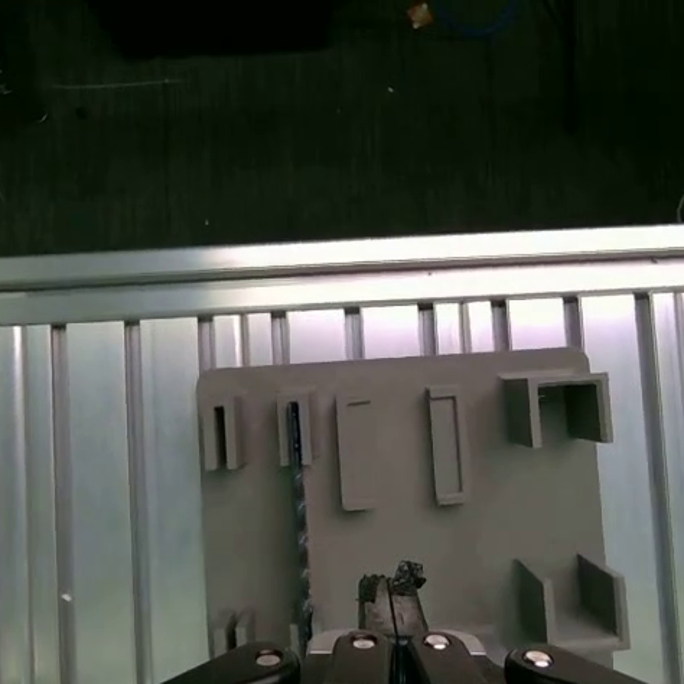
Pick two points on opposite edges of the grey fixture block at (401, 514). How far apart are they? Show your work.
Physical span ~ 20.7 cm
Edges: (203, 527), (599, 503)
Span in the image = sqrt((599 - 203)**2 + (527 - 503)**2) = 397 px
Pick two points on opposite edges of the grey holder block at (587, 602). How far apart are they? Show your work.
Physical span ~ 5.1 cm
Edges: (518, 607), (625, 600)
Span in the image = sqrt((625 - 518)**2 + (607 - 600)**2) = 107 px
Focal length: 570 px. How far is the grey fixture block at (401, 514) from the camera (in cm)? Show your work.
Depth = focal length * physical span / span in the image = 570 * 20.7 / 397 = 29.7 cm
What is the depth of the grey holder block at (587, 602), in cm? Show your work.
Depth = focal length * physical span / span in the image = 570 * 5.1 / 107 = 27.2 cm
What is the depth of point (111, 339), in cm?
30.5
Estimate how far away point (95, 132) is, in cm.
111.8
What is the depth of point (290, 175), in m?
1.117
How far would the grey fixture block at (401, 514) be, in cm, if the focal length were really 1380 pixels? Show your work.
Depth = focal length * physical span / span in the image = 1380 * 20.7 / 397 = 72.0 cm
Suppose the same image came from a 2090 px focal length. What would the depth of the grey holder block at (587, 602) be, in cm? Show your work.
Depth = focal length * physical span / span in the image = 2090 * 5.1 / 107 = 99.6 cm
